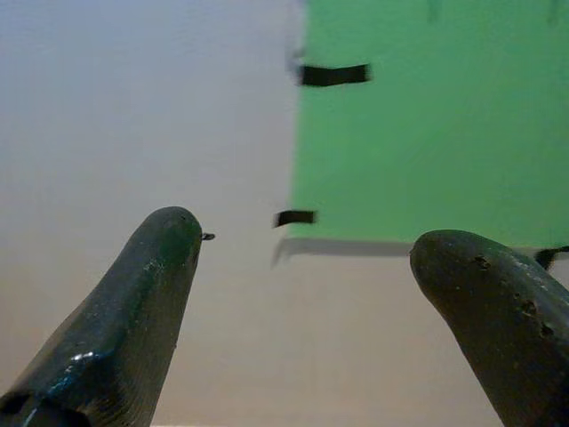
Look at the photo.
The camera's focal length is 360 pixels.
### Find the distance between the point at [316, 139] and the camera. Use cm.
35.6

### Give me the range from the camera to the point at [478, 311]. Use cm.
7.7

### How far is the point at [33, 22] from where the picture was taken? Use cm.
31.0

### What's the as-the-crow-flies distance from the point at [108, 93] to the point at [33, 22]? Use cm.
7.7

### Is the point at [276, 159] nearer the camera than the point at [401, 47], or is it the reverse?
point at [401, 47]

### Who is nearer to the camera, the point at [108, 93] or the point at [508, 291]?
point at [508, 291]

